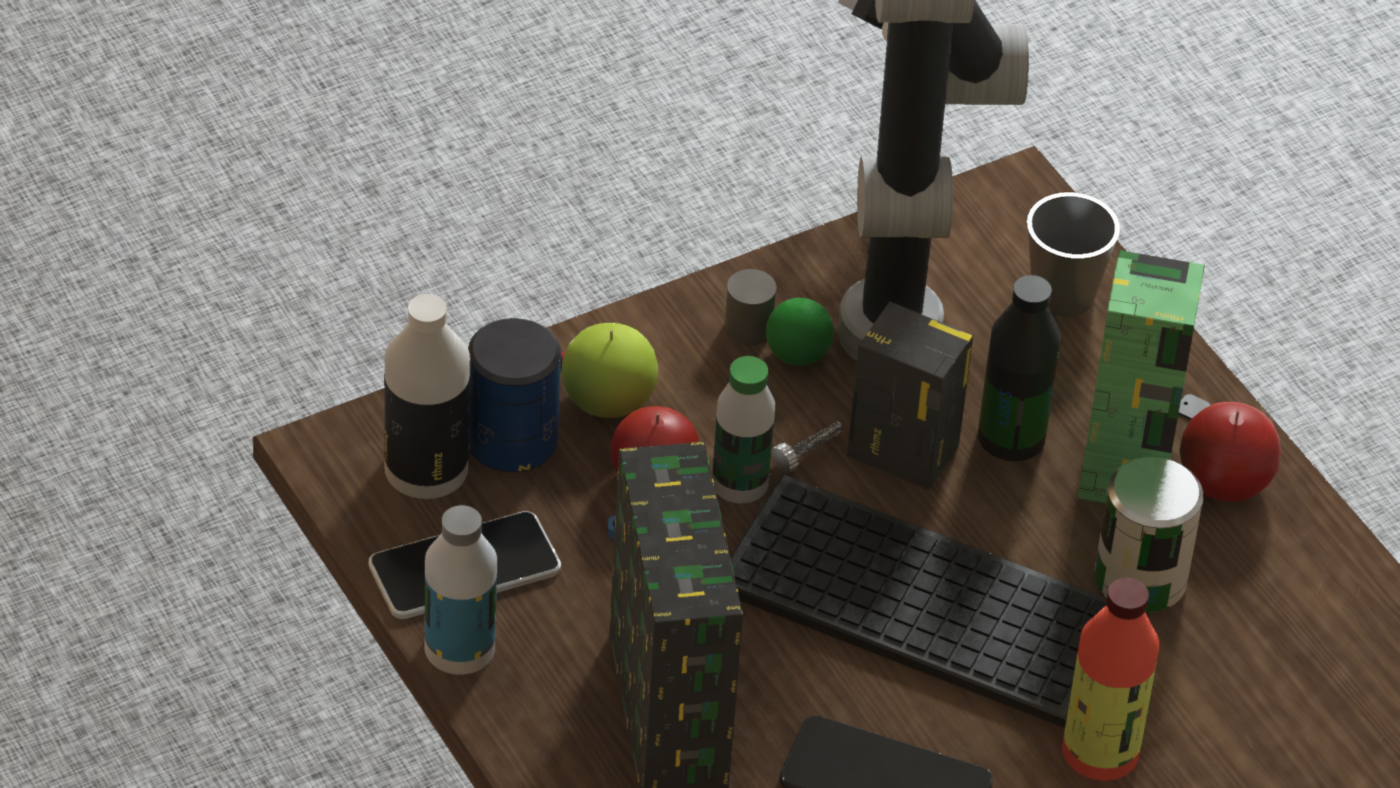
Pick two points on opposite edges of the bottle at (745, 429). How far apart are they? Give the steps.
Physical span ≈ 4.4 cm
Opposite edges: (716, 427), (772, 431)
Apparent span = sqrt((772 - 716)^2 + (431 - 427)^2) = 56 px
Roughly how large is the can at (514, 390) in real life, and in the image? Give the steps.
Physical span ≈ 12.6 cm
Opposite edges: (514, 318), (514, 471)
Apparent span = 471 - 318 = 153 px
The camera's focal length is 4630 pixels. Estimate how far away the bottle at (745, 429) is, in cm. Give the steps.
Distance = focal length * physical span / apparent span = 4630 * 4.4 / 56 = 363.8 cm
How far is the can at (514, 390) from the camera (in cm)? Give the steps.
Distance = focal length * physical span / apparent span = 4630 * 12.6 / 153 = 381.3 cm
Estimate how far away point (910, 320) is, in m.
3.684
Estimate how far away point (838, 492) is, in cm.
373.1
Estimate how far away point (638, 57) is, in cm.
496.1
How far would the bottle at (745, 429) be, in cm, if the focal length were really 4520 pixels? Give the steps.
Distance = focal length * physical span / apparent span = 4520 * 4.4 / 56 = 355.1 cm
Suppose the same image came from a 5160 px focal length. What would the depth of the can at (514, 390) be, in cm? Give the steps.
Distance = focal length * physical span / apparent span = 5160 * 12.6 / 153 = 424.9 cm
